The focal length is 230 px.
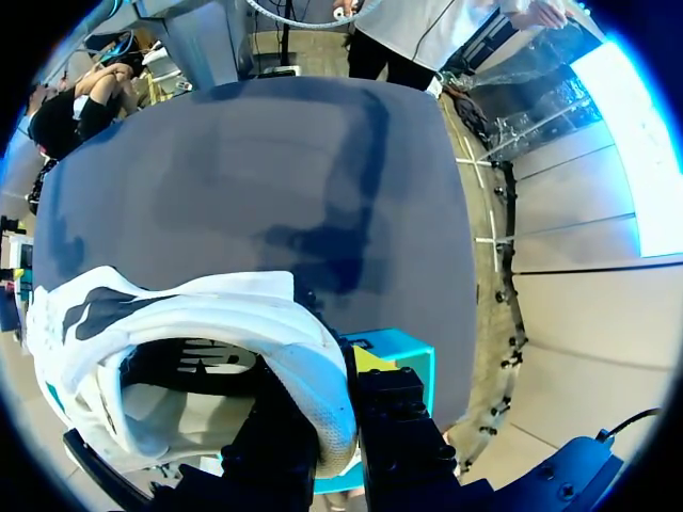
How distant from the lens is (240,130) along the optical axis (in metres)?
0.411

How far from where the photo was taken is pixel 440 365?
459mm

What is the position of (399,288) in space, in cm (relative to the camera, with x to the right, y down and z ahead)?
(12.3, 5.6, 45.1)

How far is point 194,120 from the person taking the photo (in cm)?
39.0

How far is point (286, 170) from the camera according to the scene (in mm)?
425

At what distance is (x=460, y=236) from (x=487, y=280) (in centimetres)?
122.6

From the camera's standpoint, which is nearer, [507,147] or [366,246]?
[366,246]

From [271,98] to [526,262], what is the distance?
1720mm

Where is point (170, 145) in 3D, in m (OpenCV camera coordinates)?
(-0.409, -0.279, 0.376)

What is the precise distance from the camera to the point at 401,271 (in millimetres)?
454

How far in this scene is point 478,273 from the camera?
4.562 ft

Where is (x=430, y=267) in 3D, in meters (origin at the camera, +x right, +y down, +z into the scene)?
(0.199, 0.013, 0.468)

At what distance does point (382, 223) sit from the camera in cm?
45.3

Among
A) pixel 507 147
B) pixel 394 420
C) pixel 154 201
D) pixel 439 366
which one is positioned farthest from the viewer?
pixel 507 147

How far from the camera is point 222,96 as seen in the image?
0.404 m

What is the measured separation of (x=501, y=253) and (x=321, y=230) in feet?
5.427

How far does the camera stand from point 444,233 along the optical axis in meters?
0.481

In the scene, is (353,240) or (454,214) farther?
(454,214)

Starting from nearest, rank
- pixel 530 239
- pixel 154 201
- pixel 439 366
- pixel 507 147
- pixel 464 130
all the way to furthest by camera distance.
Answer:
pixel 154 201 < pixel 439 366 < pixel 530 239 < pixel 507 147 < pixel 464 130

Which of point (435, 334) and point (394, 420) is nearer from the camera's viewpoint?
point (394, 420)

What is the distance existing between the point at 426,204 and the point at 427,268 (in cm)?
14.6

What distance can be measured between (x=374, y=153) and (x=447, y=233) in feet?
0.819

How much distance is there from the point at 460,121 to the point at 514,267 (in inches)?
51.60
